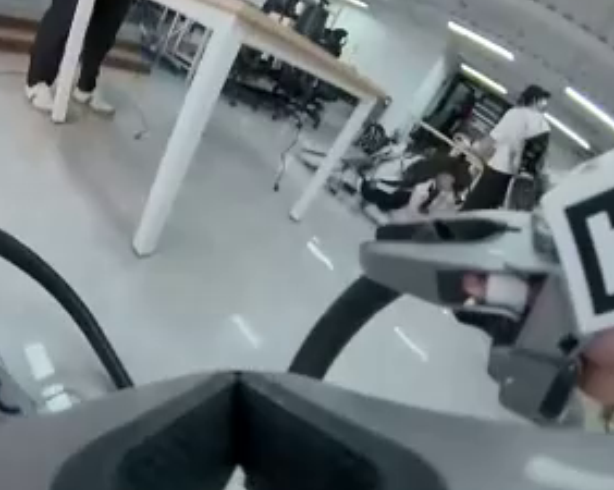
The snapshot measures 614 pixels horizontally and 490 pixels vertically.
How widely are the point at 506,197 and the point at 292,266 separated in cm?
266.1

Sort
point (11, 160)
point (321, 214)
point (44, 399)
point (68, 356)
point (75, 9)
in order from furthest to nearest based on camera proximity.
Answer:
point (321, 214) > point (75, 9) > point (11, 160) > point (68, 356) > point (44, 399)

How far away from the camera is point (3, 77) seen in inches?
44.46

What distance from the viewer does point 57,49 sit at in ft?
3.411

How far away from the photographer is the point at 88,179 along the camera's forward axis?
1.009 metres

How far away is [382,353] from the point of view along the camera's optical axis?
1.236m

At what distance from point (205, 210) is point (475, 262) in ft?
4.084

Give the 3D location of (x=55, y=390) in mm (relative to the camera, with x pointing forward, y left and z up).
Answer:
(513, 484, -312)

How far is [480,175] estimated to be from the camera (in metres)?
2.999

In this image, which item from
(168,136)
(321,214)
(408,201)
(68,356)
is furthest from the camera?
(408,201)

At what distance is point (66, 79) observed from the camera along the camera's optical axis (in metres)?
1.037

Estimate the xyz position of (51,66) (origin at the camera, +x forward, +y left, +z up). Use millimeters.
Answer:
(1074, 1146, 823)

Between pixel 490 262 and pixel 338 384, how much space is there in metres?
0.930

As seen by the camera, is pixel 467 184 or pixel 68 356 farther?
pixel 467 184

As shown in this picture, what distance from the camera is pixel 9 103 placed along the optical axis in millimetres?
1025

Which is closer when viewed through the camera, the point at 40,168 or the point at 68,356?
the point at 68,356

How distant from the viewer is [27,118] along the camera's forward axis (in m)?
1.027

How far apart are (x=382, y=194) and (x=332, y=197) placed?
0.339 meters

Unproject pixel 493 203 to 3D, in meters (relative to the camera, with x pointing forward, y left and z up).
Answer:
(3.041, -1.779, 0.358)

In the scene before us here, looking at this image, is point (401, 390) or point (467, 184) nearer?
point (401, 390)

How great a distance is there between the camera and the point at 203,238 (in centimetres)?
115.3

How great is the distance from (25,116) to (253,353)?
1.381 m

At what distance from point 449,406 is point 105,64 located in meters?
3.043
